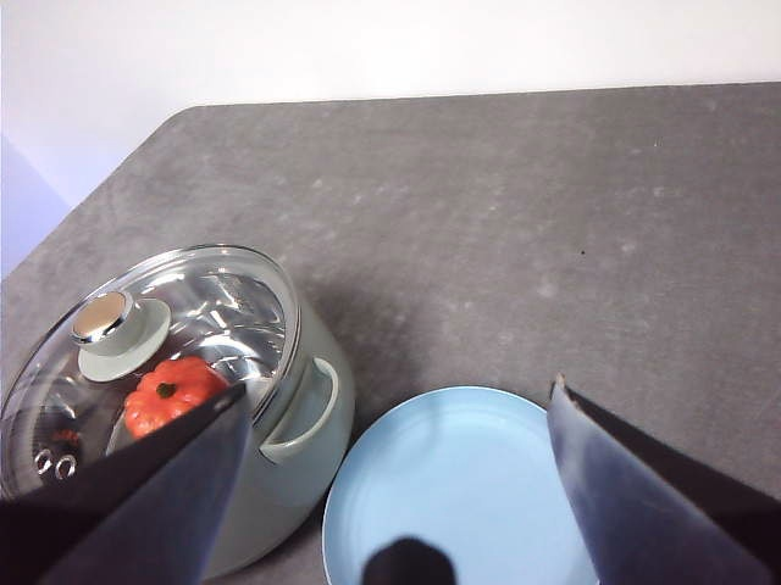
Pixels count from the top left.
If the gripper slid straight sideways into the lid at (215, 304), which side of the lid at (215, 304), as the camera sees it, would not take the hit, right or left?
(a) right
(b) left
b
As the wrist camera sees it, which direction, right or left, brings the gripper toward contact with the lid at (215, 304)?
(a) left
(b) right
a
